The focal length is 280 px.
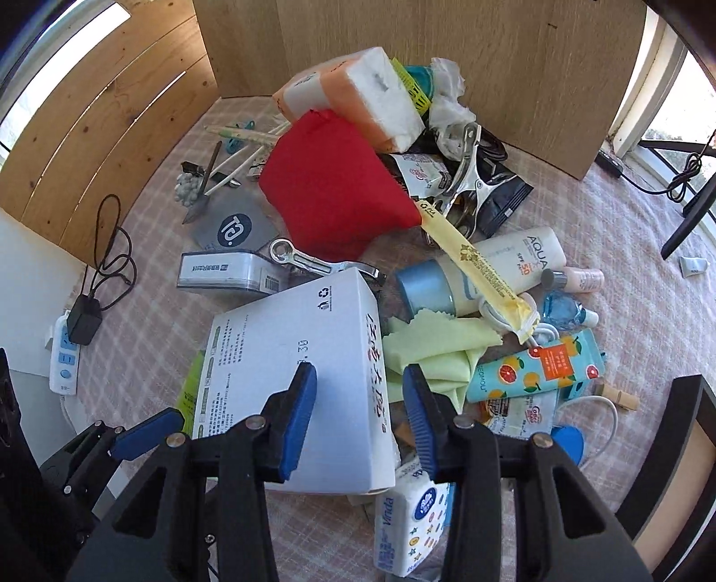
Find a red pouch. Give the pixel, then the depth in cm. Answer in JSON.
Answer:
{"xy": [331, 197], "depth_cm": 17.9}

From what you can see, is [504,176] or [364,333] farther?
[504,176]

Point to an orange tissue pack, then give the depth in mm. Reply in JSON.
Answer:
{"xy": [358, 99], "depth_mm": 147}

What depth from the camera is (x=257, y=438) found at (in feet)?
0.231

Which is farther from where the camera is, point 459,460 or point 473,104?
point 473,104

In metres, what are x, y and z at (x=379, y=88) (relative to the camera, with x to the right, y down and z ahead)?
(0.014, -0.142, 0.146)

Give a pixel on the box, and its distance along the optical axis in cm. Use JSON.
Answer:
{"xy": [286, 358], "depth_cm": 14.6}

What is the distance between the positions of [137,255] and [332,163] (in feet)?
0.966

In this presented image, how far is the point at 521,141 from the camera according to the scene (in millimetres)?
218

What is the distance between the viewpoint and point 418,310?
0.175 meters

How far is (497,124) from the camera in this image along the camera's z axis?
0.717 ft

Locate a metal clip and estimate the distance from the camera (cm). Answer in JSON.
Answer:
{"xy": [465, 179], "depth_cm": 17.9}

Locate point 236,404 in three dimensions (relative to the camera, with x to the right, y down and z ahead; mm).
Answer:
(-72, 62, 142)

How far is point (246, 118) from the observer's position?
1.012ft

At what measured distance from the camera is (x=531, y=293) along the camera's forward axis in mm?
187

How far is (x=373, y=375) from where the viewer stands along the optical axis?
0.133 meters

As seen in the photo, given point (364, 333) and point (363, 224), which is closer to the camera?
point (364, 333)

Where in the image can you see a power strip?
(65, 354)

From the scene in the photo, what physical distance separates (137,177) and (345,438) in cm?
46.4

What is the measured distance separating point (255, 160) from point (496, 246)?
0.837 ft

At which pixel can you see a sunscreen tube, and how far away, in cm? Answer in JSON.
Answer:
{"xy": [514, 260], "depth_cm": 17.3}

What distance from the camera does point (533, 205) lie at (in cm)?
21.0

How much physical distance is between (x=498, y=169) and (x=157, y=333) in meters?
0.376
